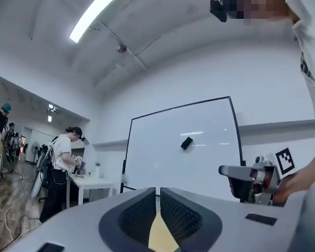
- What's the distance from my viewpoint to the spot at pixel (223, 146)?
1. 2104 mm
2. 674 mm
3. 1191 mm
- 2.
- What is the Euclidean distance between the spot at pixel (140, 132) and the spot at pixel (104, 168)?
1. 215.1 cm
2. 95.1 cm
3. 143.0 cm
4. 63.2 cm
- 3.
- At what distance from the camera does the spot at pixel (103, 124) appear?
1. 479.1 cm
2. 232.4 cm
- 2.
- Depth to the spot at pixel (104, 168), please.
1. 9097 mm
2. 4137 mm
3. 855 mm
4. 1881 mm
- 4.
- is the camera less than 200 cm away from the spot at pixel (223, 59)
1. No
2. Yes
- 2.
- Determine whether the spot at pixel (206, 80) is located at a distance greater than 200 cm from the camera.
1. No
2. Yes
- 1.
